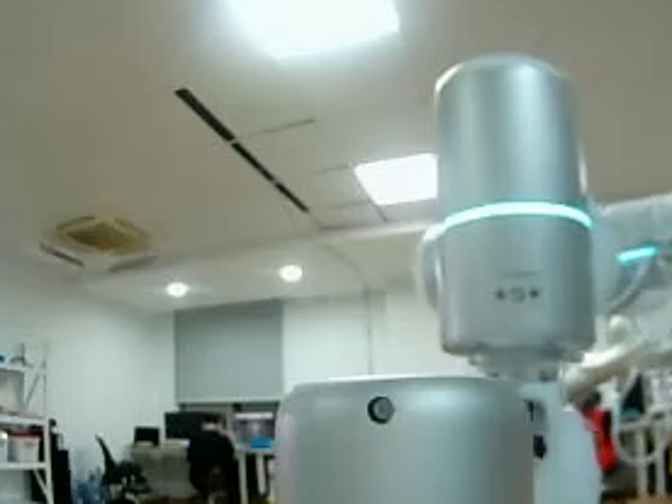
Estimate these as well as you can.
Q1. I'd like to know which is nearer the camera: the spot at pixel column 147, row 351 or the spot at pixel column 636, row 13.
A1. The nearer one is the spot at pixel column 636, row 13.

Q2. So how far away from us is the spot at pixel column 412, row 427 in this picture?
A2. Roughly 8 cm from the viewpoint.

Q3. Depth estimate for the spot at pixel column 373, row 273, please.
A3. The spot at pixel column 373, row 273 sits about 517 cm away.

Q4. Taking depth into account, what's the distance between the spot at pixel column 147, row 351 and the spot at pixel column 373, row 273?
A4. About 288 cm.

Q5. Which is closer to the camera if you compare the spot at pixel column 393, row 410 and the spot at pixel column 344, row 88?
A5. The spot at pixel column 393, row 410.

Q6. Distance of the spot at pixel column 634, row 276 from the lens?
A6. The spot at pixel column 634, row 276 sits about 64 cm away.

